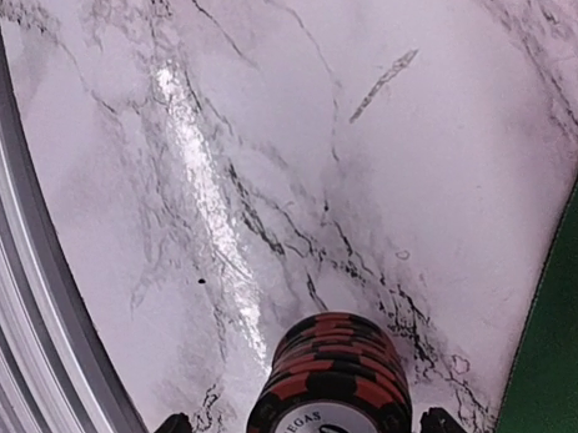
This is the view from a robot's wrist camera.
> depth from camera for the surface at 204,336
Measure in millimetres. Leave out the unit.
134
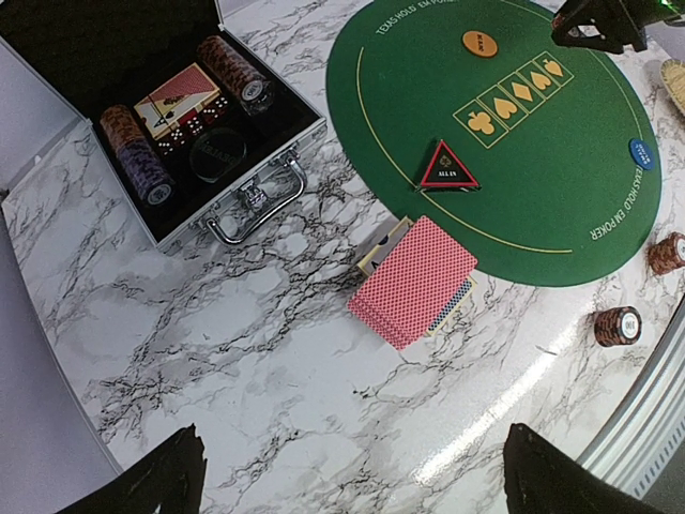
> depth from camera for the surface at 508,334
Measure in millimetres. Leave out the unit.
322
